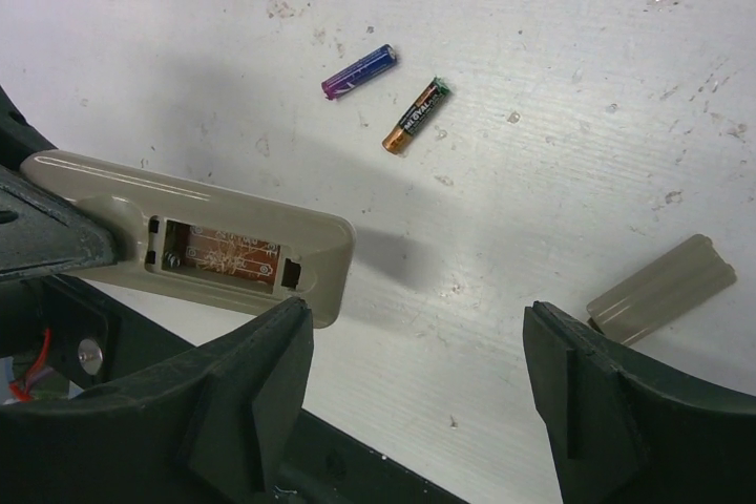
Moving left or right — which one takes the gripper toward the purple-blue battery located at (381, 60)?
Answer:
left
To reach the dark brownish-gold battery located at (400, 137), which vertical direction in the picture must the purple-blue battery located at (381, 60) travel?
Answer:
down
